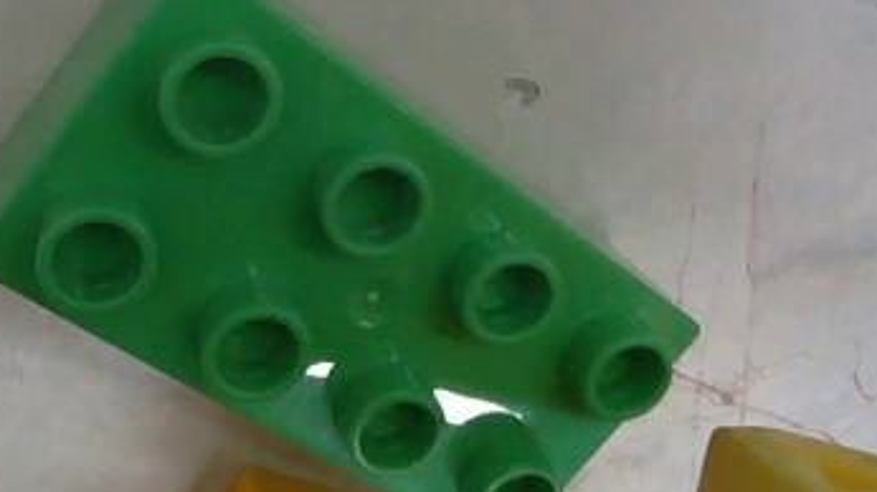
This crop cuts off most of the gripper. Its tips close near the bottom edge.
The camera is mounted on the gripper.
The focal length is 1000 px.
how much do i slide the jaws over and up or down so they're lined up on the green lego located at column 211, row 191
1) left 0.3 in, then down 1.2 in
2) left 0.3 in, then up 1.2 in
2
